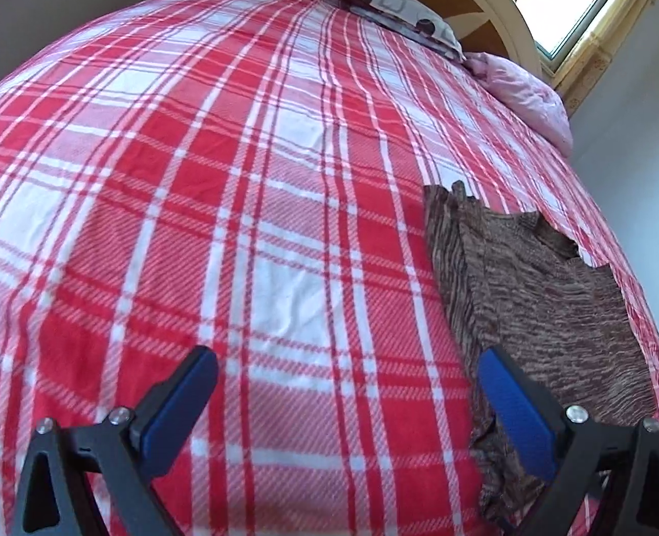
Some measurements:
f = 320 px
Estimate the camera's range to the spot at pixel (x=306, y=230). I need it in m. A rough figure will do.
approx. 0.18 metres
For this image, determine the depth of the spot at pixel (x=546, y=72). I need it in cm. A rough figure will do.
approx. 115 centimetres
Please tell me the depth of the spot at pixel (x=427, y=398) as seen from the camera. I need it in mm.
approx. 151 millimetres
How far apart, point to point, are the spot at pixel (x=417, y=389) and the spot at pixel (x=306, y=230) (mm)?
approx. 110 millimetres
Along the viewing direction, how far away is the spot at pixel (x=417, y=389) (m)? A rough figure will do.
approx. 0.15 metres
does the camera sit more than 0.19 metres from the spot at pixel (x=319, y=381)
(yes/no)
no
